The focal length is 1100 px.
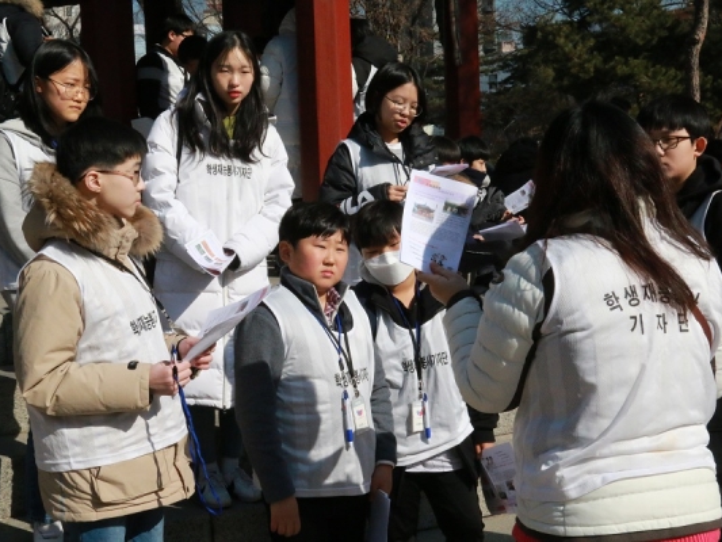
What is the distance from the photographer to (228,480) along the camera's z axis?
4.53m

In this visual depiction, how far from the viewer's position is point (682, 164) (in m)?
3.98

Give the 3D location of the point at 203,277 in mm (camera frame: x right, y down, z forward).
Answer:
(-631, 24, 4418)

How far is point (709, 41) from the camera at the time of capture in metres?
25.6

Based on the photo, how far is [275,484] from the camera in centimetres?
348

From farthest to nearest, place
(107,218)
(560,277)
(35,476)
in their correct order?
(35,476) > (107,218) > (560,277)

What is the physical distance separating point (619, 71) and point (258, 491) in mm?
22949

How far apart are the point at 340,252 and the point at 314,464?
2.36 ft

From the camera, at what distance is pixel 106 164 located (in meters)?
3.25

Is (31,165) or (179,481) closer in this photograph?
(179,481)

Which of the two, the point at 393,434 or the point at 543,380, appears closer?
the point at 543,380

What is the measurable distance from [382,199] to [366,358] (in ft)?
2.54

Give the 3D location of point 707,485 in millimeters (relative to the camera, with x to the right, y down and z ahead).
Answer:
(785, 486, 2504)

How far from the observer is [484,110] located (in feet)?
117

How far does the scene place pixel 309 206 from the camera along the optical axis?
12.3 ft

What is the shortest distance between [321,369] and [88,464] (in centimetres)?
88

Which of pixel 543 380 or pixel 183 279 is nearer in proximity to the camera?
pixel 543 380

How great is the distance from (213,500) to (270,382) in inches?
41.1

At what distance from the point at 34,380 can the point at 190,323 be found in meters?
1.43

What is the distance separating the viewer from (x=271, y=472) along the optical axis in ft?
11.4

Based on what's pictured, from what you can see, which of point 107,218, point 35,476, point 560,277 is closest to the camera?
point 560,277

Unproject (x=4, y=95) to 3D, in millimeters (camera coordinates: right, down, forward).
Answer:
(-1933, -952, 5956)

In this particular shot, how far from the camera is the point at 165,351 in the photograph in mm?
3344
